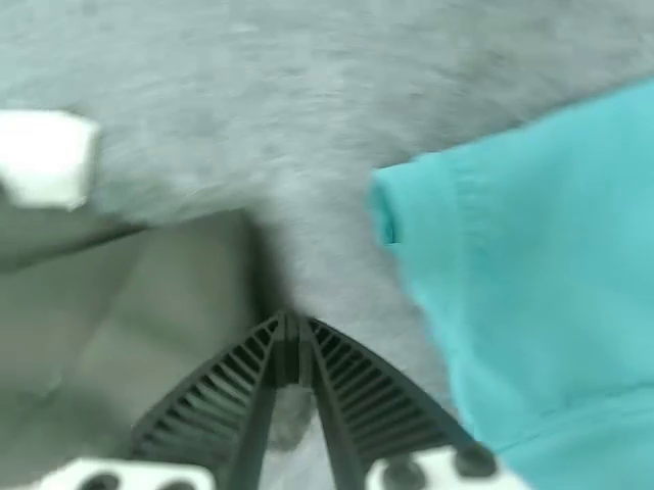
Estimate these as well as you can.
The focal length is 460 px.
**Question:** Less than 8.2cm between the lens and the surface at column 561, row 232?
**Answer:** no

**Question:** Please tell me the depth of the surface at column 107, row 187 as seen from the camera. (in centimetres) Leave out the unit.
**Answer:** 23.1

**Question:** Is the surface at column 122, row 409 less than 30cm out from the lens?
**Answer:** yes

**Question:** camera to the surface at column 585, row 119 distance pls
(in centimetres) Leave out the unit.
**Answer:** 20.2

